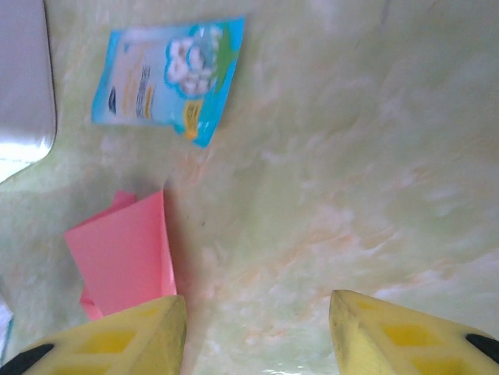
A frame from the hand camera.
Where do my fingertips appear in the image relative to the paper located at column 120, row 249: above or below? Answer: In the image, the fingertips are below the paper located at column 120, row 249.
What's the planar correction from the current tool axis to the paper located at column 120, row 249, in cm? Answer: Shift 9.8 cm left and 6.1 cm down.
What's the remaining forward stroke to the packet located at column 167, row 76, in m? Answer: Something like 0.174 m.
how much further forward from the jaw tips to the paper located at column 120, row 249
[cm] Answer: 11.3 cm.
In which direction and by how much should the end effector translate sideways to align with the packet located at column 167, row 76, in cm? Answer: Estimate: 6.6 cm left.
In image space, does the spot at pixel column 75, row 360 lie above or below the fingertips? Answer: In the picture, the spot at pixel column 75, row 360 is below the fingertips.
